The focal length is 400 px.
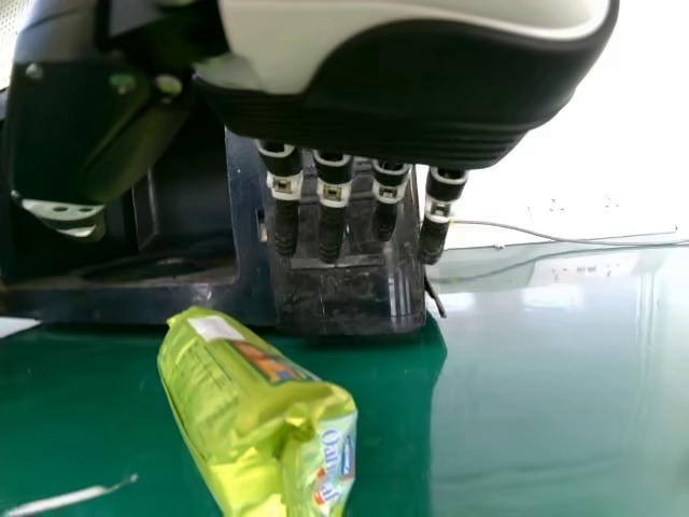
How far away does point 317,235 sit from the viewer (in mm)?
270

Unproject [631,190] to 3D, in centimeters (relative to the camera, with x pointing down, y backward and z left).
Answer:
(-12.0, -67.7, -49.5)

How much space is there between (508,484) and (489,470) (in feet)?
0.035

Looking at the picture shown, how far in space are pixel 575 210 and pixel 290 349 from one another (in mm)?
612

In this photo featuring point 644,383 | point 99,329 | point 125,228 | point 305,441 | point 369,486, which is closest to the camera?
point 305,441

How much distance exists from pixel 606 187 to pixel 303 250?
0.652 metres

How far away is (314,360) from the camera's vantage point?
27.2 cm

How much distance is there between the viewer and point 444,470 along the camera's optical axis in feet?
0.456

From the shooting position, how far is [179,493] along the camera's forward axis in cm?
12.5

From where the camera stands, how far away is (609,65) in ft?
2.148

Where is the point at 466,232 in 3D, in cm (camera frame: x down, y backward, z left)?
(-3.7, -71.3, -16.8)

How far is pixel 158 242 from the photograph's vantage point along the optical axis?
2.142 feet

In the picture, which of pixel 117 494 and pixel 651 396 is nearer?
pixel 117 494

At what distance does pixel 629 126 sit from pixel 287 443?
82.2cm

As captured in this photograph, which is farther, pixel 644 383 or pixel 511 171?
pixel 511 171

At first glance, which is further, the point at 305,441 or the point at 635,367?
the point at 635,367

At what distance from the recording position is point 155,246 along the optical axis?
649 mm

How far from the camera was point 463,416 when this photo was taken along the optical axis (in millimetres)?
178

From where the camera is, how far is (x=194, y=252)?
1.895 feet

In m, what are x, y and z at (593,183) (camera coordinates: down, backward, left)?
(-0.130, -0.689, -0.415)

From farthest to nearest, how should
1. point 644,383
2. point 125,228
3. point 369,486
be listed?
point 125,228, point 644,383, point 369,486

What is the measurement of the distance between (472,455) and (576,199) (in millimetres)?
670

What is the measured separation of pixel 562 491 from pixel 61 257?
583 mm
